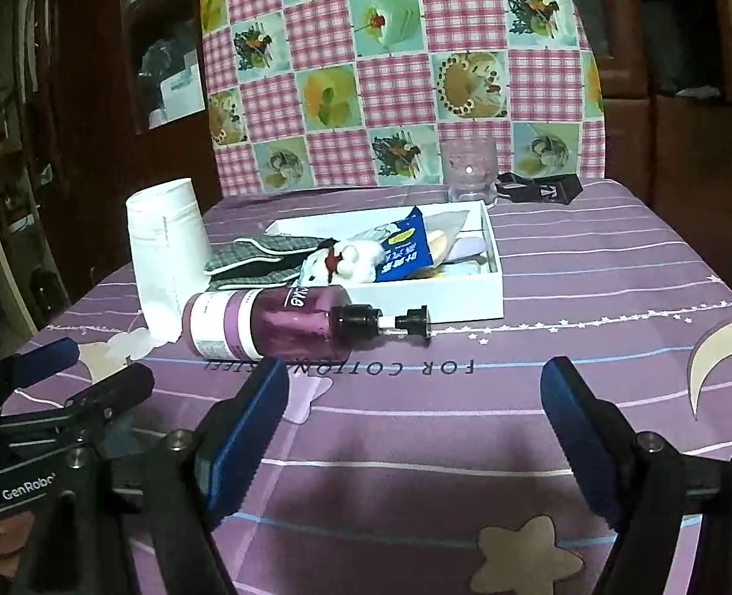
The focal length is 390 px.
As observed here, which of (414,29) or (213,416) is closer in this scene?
(213,416)

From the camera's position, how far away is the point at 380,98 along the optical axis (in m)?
0.593

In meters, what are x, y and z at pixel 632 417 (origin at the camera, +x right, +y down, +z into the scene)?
(0.150, 0.074, 0.178)

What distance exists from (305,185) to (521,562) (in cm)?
73.1

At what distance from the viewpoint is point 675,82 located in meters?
0.422

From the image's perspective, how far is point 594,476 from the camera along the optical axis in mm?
70

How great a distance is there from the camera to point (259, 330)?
0.882 ft

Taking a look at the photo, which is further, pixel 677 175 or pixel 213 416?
pixel 677 175

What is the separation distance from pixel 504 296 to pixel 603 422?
25.4 centimetres

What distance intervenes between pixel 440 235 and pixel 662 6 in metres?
0.598

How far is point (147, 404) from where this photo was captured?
27.5cm

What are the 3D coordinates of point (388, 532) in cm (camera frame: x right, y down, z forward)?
(0.7, 11.3, 16.2)

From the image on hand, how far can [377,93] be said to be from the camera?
59.0 centimetres

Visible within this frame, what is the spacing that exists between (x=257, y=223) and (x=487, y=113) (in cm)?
43.8

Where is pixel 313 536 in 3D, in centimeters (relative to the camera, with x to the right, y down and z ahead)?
(-2.9, 11.9, 16.5)

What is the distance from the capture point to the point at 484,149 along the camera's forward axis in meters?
0.480

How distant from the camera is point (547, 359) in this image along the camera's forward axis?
0.241 meters

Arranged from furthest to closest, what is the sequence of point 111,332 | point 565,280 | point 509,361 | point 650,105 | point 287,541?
point 650,105
point 111,332
point 565,280
point 509,361
point 287,541

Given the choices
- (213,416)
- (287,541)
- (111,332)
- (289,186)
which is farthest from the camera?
(289,186)

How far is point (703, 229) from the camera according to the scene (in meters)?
0.535

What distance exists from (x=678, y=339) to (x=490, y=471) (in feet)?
0.573

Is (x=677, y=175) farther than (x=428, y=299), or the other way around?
(x=677, y=175)

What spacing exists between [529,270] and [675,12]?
0.571 meters
